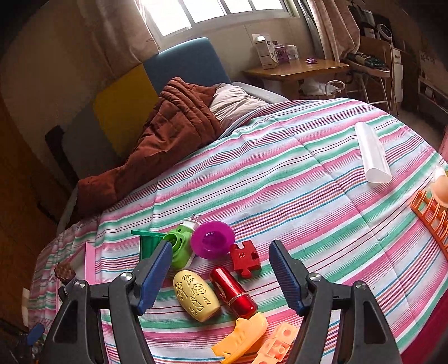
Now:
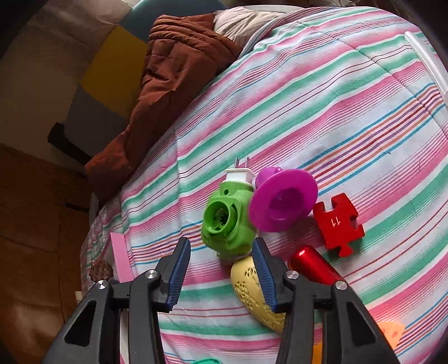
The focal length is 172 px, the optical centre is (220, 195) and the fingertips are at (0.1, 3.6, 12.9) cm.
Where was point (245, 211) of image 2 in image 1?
[186, 243]
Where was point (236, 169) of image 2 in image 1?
[189, 220]
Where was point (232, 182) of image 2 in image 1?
[185, 226]
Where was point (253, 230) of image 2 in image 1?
[189, 254]
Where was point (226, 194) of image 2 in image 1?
[179, 232]
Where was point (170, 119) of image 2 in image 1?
[156, 172]
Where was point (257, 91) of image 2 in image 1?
[220, 170]
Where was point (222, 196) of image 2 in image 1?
[176, 232]
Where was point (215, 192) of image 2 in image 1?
[173, 230]
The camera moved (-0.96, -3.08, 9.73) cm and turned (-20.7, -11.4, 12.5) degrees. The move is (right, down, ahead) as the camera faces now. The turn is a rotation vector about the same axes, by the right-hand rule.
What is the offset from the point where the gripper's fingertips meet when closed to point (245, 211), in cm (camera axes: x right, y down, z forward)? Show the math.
Match in image 1: (186, 243)
Lens distortion: too large to triangulate
Estimated depth ~ 13.6 cm
Right of the camera = (x - centre x) * depth / focal length = (245 - 220) * 13.6 / 172 = 2.0 cm
Down from the camera = (y - centre y) * depth / focal length = (211 - 195) * 13.6 / 172 = 1.3 cm
Offset = (right, down, depth) - fingertips = (2.0, 1.3, 13.6) - (0.1, 3.6, 12.9) = (1.9, -2.3, 0.7) cm
Would the fingertips close on that exact spot? no
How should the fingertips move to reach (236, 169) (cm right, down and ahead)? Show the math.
Match in image 1: (189, 220)
Lens distortion: small
Without the rotation = (189, 220) rotated by (20.7, 11.4, -12.5) degrees = (223, 160)
Parallax in x = 223 - 236 = -13 px
Pixels from centre = 223 - 220 = 3 px
Depth = (focal length * move right - pixels from centre * move ahead) / parallax = (172 * (-0.96) - 3 * 9.73) / (-13) = (-165.12 - 29.19) / (-13) = -194.31 / (-13) = 14.9 cm
Right of the camera = (x - centre x) * depth / focal length = (236 - 220) * 14.9 / 172 = 1.4 cm
Down from the camera = (y - centre y) * depth / focal length = (169 - 195) * 14.9 / 172 = -2.3 cm
Offset = (right, down, depth) - fingertips = (1.4, -2.3, 14.9) - (0.1, 3.6, 12.9) = (1.3, -5.9, 2.0) cm
Would the fingertips close on that exact spot? no
